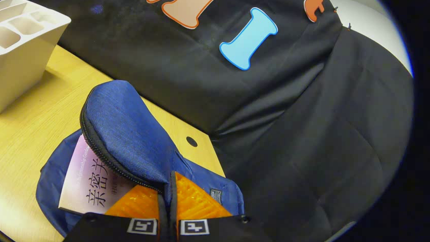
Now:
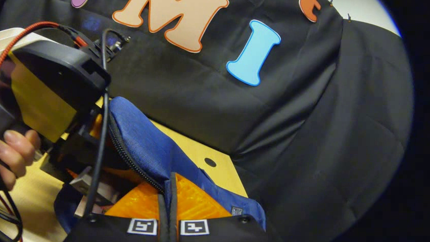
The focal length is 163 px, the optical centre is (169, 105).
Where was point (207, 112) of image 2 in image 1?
[192, 90]
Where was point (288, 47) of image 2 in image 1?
[283, 39]
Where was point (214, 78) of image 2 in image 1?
[205, 56]
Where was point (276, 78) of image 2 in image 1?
[266, 66]
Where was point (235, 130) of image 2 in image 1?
[217, 110]
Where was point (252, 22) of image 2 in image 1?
[253, 9]
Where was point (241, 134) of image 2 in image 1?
[223, 115]
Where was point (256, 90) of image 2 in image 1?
[244, 75]
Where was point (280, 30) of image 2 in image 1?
[279, 22]
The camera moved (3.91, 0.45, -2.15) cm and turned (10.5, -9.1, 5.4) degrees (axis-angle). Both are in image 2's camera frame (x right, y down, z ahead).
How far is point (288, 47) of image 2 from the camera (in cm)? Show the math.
In image 1: (283, 39)
Lens distortion: too large to triangulate
Depth by eye ≈ 52.4 cm
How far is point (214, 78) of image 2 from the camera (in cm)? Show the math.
In image 1: (205, 56)
Lens distortion: too large to triangulate
Depth by eye ≈ 58.8 cm
